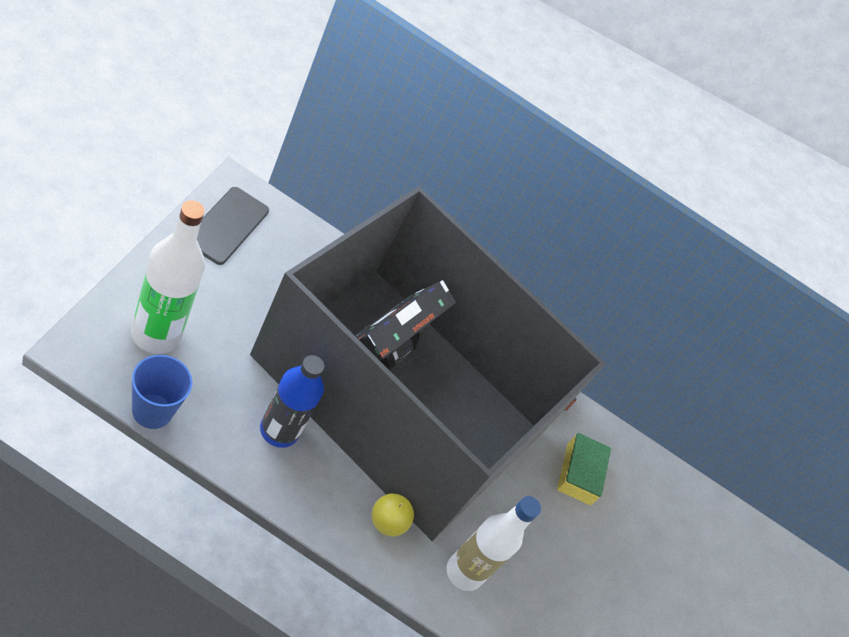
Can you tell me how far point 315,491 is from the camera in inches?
63.96

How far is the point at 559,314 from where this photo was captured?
88.01 inches

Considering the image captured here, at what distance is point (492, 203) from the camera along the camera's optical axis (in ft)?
6.969

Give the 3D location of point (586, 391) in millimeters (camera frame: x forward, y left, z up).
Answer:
(2344, -343, -153)

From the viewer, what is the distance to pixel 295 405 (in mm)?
1547

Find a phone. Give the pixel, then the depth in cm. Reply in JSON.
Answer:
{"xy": [229, 224], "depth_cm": 183.2}

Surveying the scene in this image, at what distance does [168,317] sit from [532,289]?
86.8cm

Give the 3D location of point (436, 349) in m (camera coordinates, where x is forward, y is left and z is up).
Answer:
(1.845, -0.019, -0.052)

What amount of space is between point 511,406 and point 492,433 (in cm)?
6.9

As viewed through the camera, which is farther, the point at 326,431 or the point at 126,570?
the point at 326,431

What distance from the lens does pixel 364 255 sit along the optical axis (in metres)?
1.759

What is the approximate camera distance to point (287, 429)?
160.1cm

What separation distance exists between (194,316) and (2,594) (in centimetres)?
49.4

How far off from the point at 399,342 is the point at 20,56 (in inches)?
77.43

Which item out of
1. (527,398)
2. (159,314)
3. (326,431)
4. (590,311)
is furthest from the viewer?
(590,311)

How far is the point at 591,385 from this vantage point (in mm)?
2327

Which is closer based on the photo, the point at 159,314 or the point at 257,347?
the point at 159,314

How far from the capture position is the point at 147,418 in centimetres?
155.7
